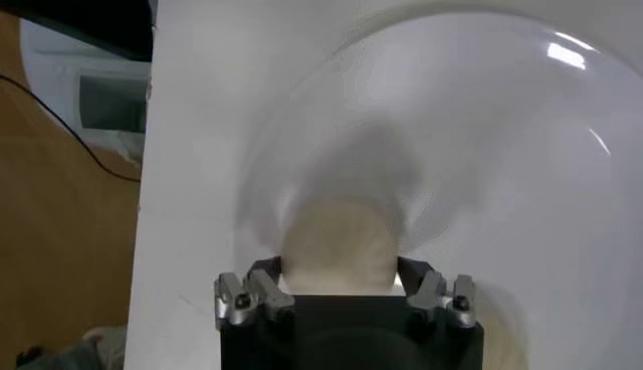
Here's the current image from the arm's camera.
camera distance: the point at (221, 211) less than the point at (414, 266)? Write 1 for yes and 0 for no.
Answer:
0
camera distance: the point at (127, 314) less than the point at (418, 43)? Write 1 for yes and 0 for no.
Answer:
0
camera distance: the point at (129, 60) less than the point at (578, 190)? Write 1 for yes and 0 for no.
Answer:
0
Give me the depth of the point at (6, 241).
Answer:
The point at (6, 241) sits about 102.0 centimetres away.
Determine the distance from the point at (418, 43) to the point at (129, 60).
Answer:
Roughly 75.6 centimetres.
